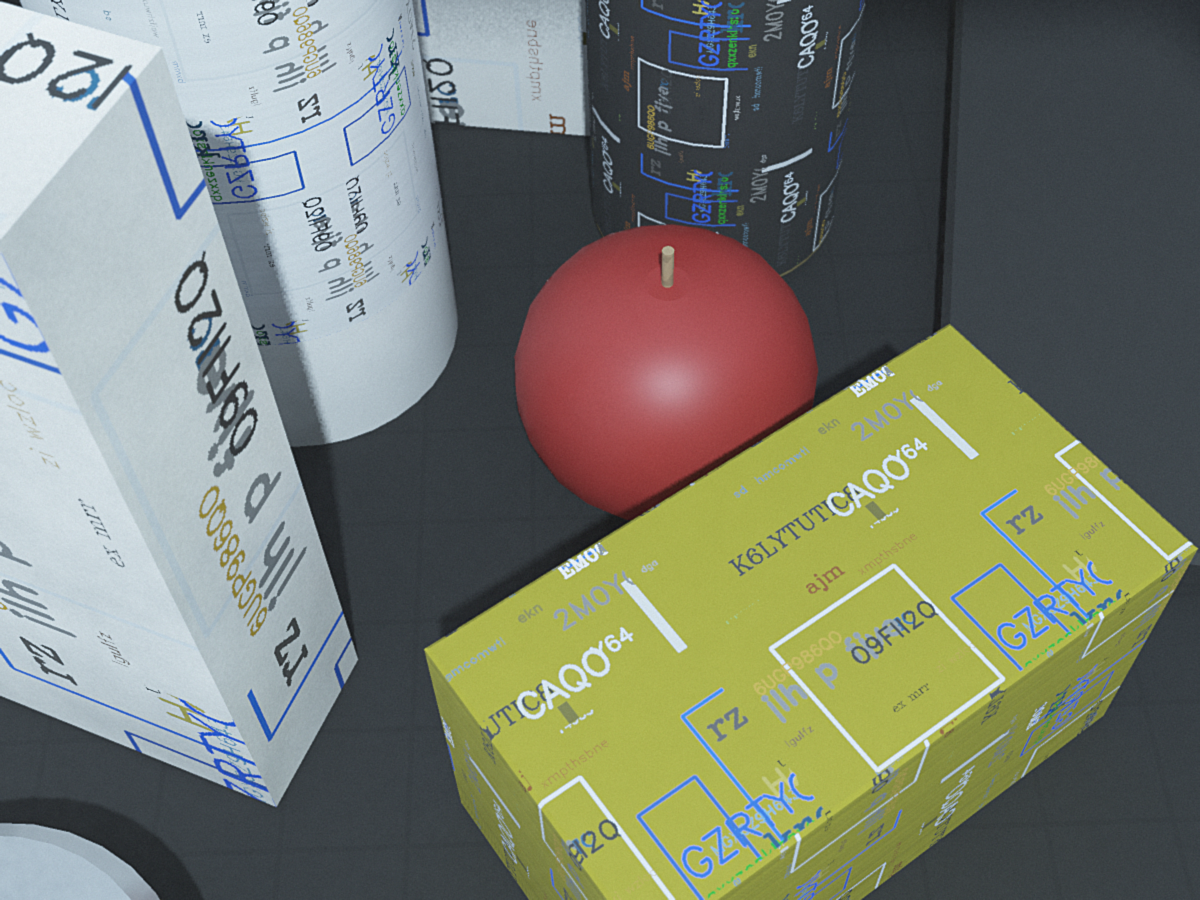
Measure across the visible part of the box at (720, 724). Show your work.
Actual size ≈ 14.1 cm
Opposite edges: (502, 860), (1119, 478)
Apparent size = √((1119 − 502)² + (860 − 478)²) = 726 px
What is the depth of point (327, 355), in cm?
35.9
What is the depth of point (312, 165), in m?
0.313
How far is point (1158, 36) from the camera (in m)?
0.448
